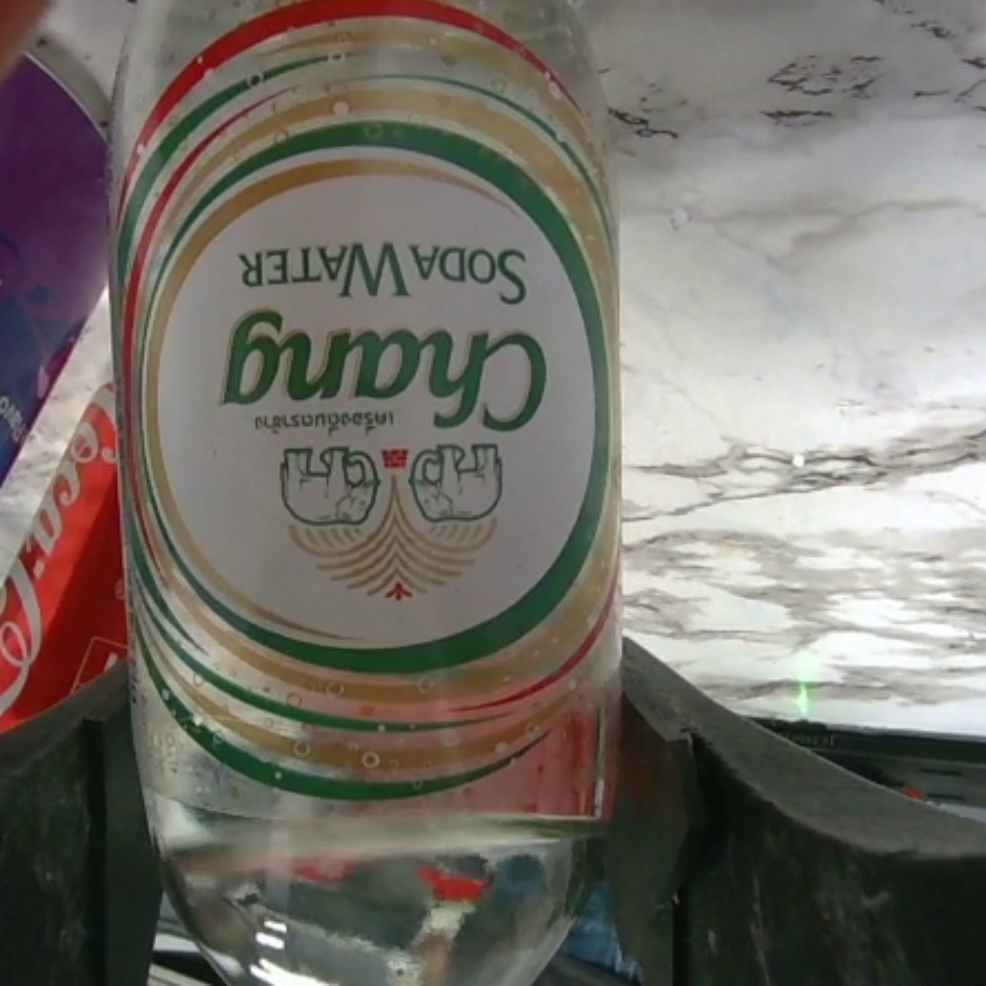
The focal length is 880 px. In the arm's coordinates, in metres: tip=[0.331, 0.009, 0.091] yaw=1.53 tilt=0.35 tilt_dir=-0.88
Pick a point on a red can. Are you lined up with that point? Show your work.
Red can: at (54, 634)
Where the gripper would land: (491, 302)
Offset right in the picture ≈ -0.081 m
Offset up in the picture ≈ -0.048 m
Picture right, in the arm's axes = (cos(yaw), sin(yaw)) = (cos(1.53), sin(1.53)) = (0.041, 0.999)
Picture up, in the arm's axes = (-sin(yaw), cos(yaw)) = (-0.999, 0.041)
Move = offset right · picture right + offset up · picture up = -0.081 · (0.041, 0.999) + (-0.048) · (-0.999, 0.041) = (0.045, -0.083) m
Target = tip + move = (0.331, 0.009) + (0.045, -0.083) = (0.376, -0.074) m
Length of the move = √(0.045² + (-0.083)²) = 0.094 m
Lined up (within 0.02 m)? 0.094 ≥ 0.02, so no
